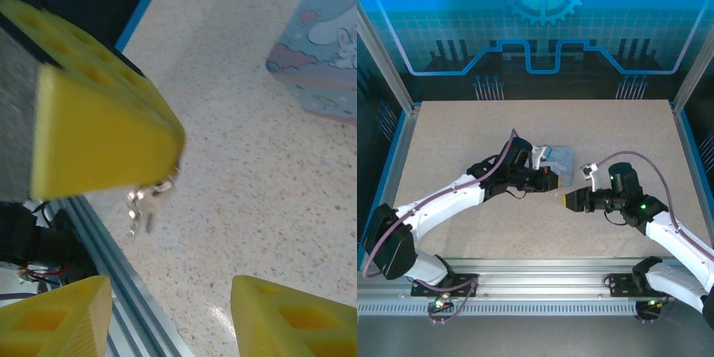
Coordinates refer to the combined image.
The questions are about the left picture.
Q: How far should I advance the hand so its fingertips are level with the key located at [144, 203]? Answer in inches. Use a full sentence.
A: The approach-axis offset between the TCP and the key located at [144, 203] is 0.4 in.
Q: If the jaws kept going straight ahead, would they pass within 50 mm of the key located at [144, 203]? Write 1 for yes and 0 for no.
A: 1
